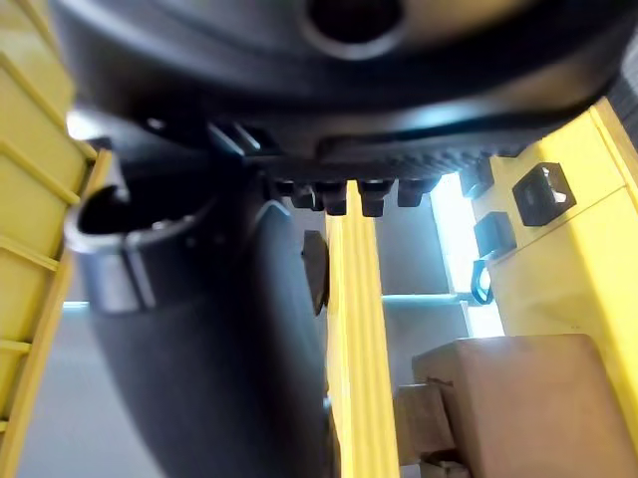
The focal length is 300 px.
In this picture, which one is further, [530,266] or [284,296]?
[530,266]

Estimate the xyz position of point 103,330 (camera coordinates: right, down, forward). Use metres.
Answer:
(-0.038, 0.015, 0.051)

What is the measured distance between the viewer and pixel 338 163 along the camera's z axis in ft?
0.231

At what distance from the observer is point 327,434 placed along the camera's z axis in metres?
0.088

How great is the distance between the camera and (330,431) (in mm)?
91

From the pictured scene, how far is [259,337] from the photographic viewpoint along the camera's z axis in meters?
0.066

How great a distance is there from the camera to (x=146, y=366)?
0.055m

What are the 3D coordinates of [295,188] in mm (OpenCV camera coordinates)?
(-11, -19, 105)

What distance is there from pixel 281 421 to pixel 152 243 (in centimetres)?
5.0

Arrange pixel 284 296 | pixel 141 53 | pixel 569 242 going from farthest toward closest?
pixel 569 242
pixel 284 296
pixel 141 53

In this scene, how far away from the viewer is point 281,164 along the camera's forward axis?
0.070m

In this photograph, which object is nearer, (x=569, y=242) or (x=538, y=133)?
(x=538, y=133)

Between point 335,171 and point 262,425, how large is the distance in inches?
2.43

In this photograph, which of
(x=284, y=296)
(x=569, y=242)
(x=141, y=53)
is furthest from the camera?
(x=569, y=242)

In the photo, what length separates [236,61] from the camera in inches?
2.02

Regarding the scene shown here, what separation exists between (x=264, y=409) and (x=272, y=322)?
1.9cm

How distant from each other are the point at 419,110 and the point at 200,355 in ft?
0.204

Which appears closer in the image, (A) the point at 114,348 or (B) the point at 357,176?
(A) the point at 114,348

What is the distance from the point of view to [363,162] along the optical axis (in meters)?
0.071

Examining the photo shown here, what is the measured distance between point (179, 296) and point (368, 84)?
0.050 m

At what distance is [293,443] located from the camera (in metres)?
0.074

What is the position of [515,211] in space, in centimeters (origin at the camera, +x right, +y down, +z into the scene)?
(45.5, -7.7, 72.2)
